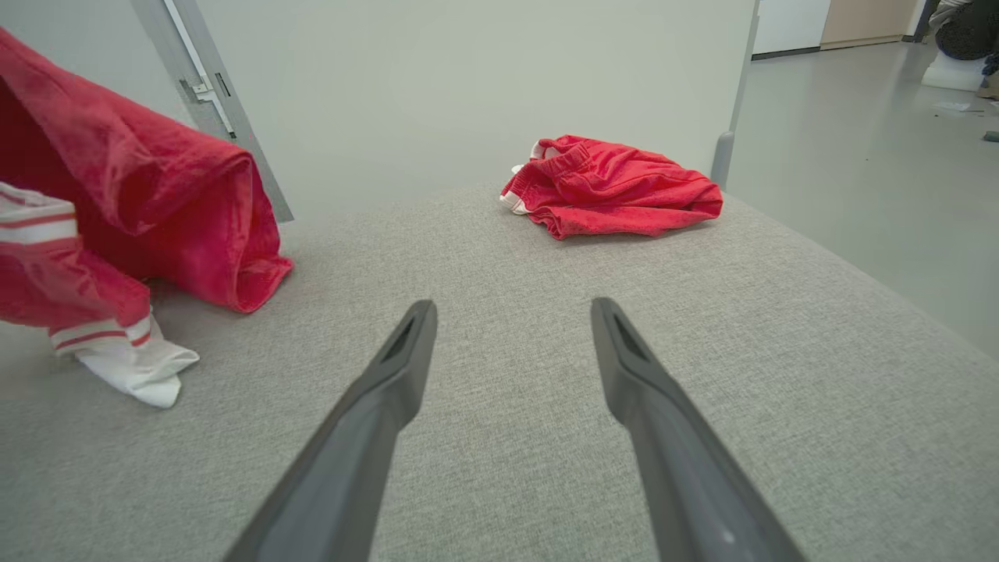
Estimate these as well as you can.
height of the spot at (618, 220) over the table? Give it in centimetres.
~1.7 cm

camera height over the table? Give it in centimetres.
~17.8 cm

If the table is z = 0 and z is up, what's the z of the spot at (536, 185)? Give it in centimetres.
~1.9 cm

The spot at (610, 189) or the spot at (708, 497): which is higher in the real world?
the spot at (708, 497)

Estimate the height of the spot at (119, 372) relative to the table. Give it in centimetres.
~1.9 cm

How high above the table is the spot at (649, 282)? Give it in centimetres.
~0.0 cm

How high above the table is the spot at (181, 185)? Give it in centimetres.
~9.2 cm

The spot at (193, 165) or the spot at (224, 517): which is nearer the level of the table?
the spot at (224, 517)

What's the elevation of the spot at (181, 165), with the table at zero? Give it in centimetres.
~10.3 cm

